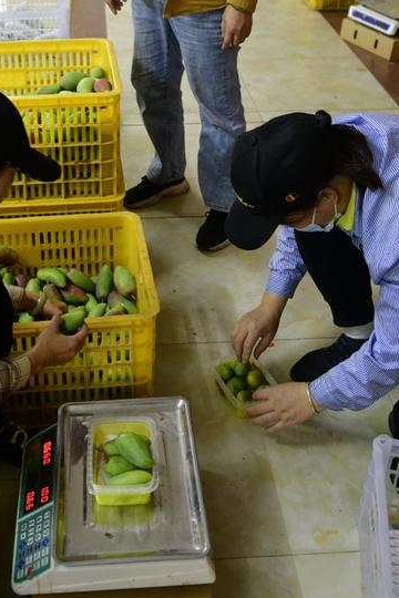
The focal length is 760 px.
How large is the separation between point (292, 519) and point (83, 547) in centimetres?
64

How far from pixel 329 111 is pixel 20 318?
8.36ft

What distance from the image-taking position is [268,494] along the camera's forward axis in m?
2.17

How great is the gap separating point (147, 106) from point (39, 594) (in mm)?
1902

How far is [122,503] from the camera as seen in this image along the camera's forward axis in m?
1.79

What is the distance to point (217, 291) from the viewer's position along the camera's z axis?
285 cm

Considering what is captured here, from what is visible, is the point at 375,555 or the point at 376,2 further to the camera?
the point at 376,2

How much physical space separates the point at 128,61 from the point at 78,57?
6.30 ft

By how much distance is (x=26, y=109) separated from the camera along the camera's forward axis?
2491 mm

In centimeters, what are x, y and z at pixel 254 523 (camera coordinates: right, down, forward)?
(14, 57, 210)

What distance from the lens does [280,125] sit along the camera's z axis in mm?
1564

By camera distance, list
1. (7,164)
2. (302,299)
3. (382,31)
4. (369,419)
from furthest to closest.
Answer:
1. (382,31)
2. (302,299)
3. (369,419)
4. (7,164)

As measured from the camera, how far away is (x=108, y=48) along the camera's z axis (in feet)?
9.13

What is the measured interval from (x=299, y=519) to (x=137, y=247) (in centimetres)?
86

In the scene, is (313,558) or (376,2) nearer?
(313,558)

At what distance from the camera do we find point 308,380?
97.0 inches

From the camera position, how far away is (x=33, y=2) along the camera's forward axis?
4038 mm

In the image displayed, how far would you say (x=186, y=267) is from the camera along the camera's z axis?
295cm

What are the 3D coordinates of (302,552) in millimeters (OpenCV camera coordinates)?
(252, 625, 2051)

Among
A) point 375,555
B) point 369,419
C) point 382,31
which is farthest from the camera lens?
point 382,31

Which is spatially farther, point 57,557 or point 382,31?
point 382,31

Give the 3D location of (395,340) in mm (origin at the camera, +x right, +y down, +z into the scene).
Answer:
(440, 88, 1796)

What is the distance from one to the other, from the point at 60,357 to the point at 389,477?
2.77 ft
